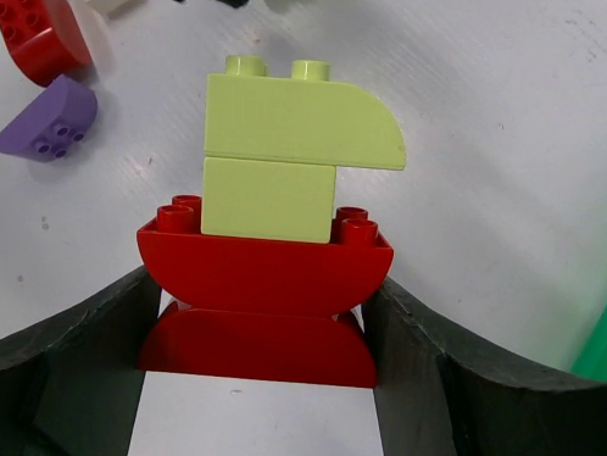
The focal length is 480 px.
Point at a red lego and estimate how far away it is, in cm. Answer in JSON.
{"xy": [38, 24], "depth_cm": 27.4}
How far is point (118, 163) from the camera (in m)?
0.301
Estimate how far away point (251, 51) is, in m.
0.287
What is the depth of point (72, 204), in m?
0.306
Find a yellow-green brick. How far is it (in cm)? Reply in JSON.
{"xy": [257, 199], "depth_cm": 11.0}
